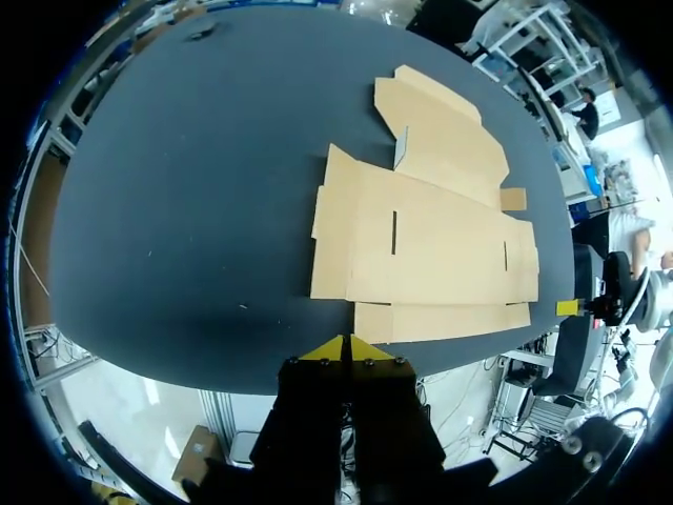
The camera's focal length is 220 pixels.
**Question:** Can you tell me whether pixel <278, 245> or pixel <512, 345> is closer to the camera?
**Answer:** pixel <278, 245>

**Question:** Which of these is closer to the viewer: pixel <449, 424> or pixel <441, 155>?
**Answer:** pixel <441, 155>

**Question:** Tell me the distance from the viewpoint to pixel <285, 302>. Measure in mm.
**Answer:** 180

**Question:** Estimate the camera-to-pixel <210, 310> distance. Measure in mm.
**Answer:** 160

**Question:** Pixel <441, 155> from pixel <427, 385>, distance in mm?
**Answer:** 1204

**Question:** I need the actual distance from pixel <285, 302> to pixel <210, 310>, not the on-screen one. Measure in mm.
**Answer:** 68

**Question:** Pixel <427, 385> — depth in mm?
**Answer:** 1040

